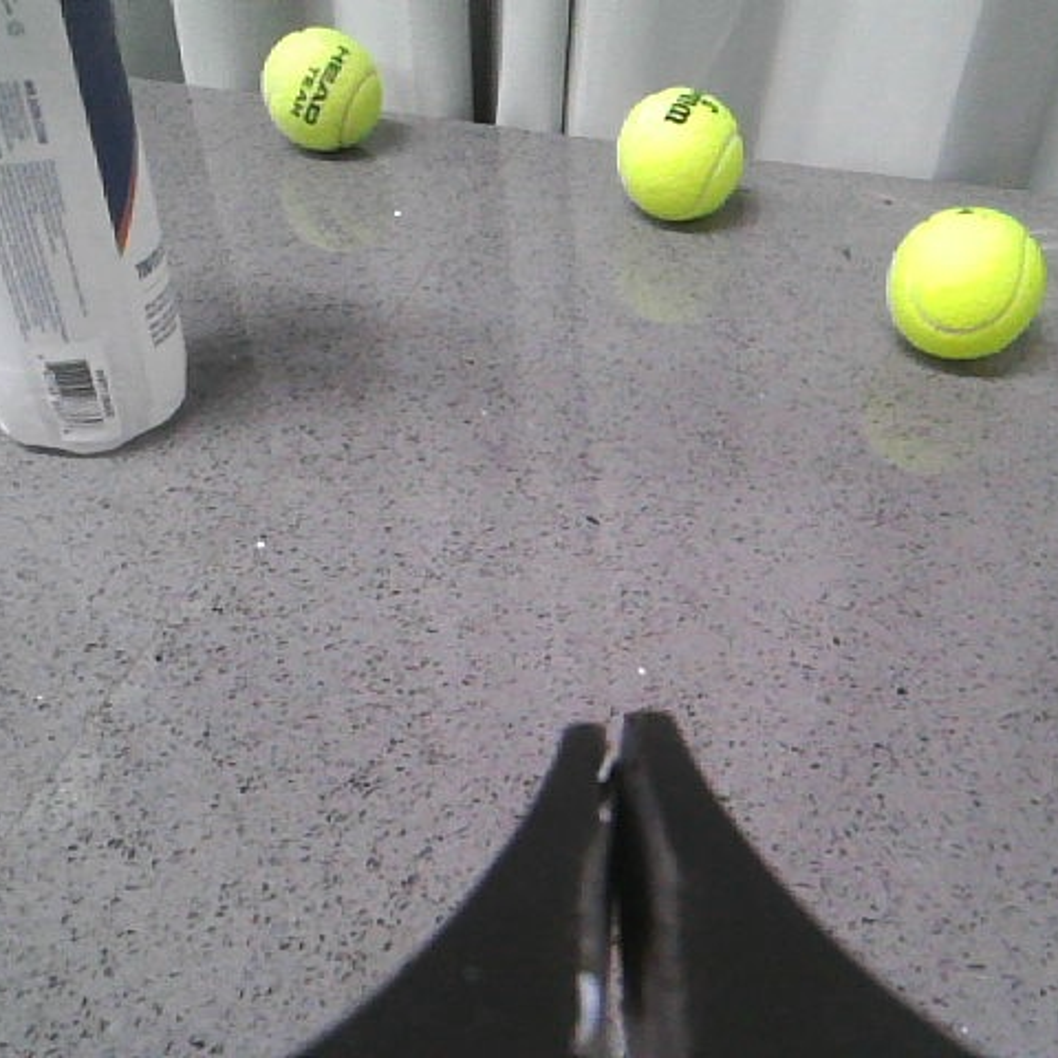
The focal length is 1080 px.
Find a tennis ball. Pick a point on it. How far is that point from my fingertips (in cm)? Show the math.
Where the fingertips would meet: pixel (644, 801), depth ≈ 11.7 cm
Tennis ball: pixel (968, 270), depth ≈ 46.6 cm
Ahead = object depth - fingertip depth = 46.6 - 11.7 = 34.9 cm
Right of the fingertips ≈ 14.7 cm
Down from the fingertips ≈ -13.2 cm
Straight-line distance = sqrt(ahead^2 + right^2 + down^2) = sqrt(34.9^2 + 14.7^2 + (-13.2)^2) = 40.1 cm
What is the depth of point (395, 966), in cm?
26.8
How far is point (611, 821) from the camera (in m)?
0.091
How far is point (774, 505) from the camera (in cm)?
41.4
